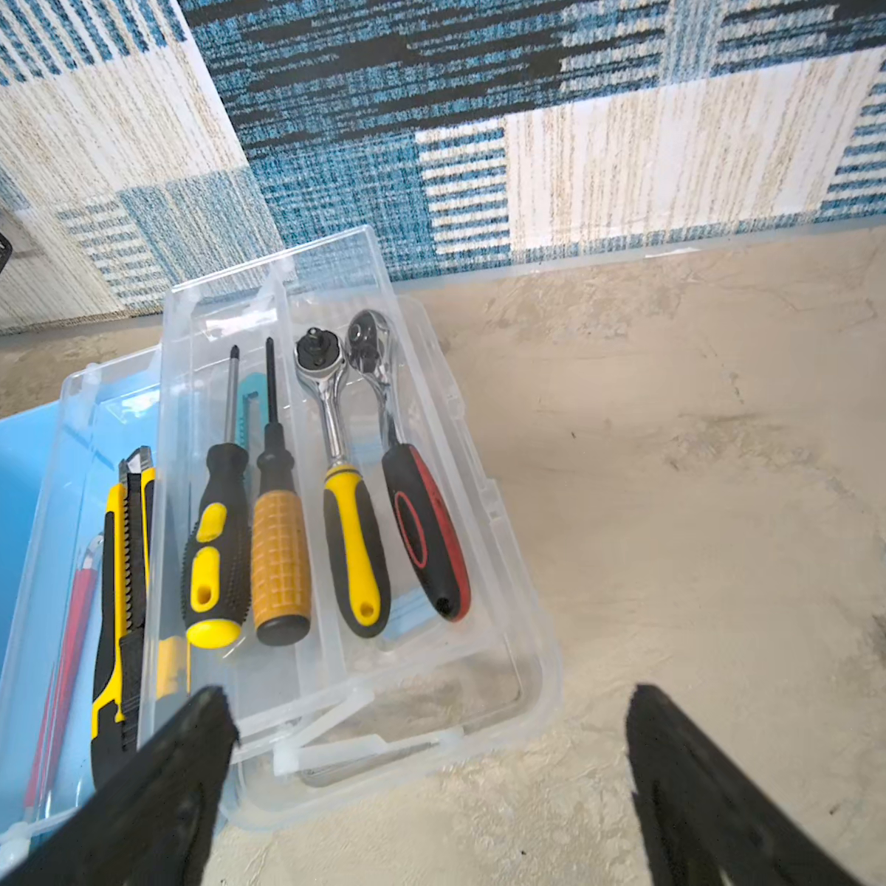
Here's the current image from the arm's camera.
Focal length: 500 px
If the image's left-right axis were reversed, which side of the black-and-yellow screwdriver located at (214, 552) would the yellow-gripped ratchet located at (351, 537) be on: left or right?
Left
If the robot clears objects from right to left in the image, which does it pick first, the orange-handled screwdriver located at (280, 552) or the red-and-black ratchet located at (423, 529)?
The red-and-black ratchet
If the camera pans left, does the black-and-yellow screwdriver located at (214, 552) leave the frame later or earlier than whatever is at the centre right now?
Later
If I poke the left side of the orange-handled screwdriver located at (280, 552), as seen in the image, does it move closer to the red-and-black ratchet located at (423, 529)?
Yes
